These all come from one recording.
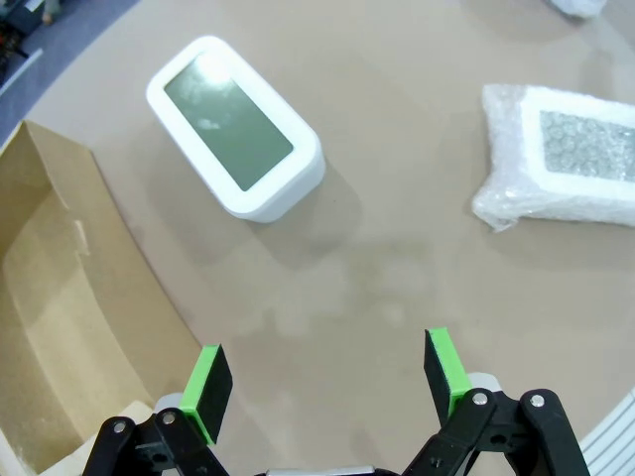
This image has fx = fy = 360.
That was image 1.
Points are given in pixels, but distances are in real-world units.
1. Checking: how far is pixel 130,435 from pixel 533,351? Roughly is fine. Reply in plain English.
Somewhere around 25 centimeters.
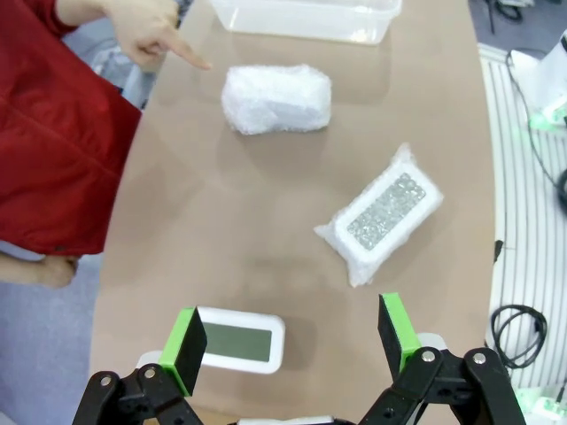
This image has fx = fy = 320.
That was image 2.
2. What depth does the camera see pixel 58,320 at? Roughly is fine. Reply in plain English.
Close to 137 centimeters.
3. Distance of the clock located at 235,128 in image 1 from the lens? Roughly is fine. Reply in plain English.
Close to 21 centimeters.
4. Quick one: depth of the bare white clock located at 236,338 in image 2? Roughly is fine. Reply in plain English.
Maybe 37 centimeters.
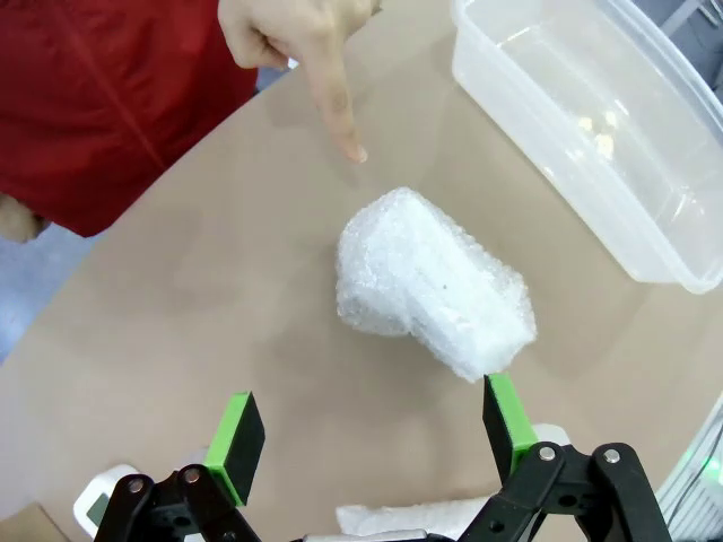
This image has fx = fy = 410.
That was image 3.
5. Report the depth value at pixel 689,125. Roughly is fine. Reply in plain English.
I'd say 33 centimeters.
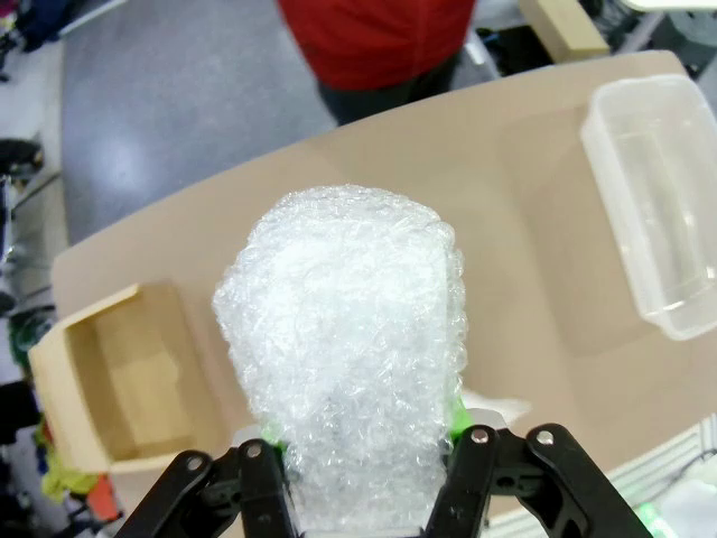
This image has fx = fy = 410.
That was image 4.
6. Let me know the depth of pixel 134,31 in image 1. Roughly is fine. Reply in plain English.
Maybe 29 centimeters.
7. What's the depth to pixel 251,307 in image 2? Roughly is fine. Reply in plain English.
Looks like 42 centimeters.
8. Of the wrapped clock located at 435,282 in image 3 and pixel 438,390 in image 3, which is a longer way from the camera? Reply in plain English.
Pixel 438,390 in image 3 is the more distant one.
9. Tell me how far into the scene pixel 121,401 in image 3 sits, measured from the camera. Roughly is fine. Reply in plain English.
Estimated at 31 centimeters.
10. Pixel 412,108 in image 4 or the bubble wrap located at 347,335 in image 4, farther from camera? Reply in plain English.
Pixel 412,108 in image 4 lies farther out.
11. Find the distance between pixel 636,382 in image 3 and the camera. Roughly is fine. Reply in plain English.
Around 35 centimeters.
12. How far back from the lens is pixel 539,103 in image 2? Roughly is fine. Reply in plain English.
Around 57 centimeters.
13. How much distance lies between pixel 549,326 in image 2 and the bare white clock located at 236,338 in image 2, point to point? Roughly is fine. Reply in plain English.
64 centimeters or so.
